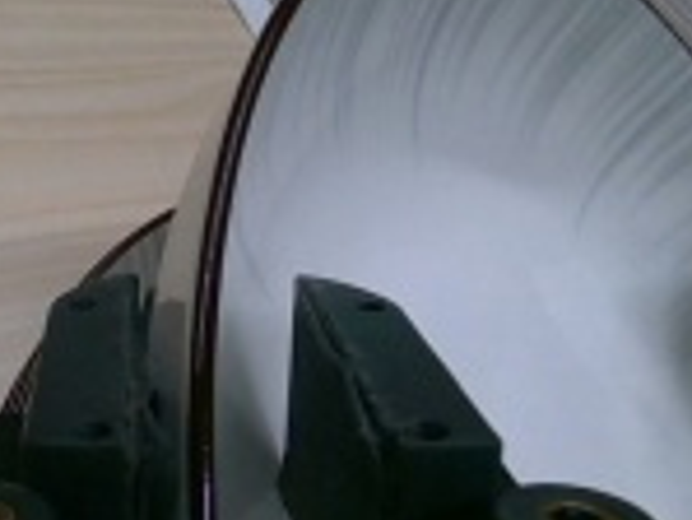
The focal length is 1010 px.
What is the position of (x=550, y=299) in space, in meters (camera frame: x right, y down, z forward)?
(0.034, 0.007, 0.186)

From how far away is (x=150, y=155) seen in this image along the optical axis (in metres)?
0.24

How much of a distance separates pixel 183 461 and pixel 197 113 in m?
0.19

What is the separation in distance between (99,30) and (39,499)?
8.24 inches

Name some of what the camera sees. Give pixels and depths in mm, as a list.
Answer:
- plate (545,225): 185 mm

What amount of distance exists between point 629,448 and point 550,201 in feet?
0.16

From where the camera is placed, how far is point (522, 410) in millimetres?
181

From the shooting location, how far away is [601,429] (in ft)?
0.64

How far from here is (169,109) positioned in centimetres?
25.2

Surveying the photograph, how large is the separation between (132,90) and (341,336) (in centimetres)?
17.3

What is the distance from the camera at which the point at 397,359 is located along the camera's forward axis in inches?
3.46

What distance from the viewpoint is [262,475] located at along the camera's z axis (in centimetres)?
10.7

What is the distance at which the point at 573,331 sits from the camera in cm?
19.0

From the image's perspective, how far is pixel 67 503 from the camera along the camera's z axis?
0.240 feet

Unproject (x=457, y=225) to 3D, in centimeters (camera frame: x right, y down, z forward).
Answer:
(1.7, -0.5, 16.9)
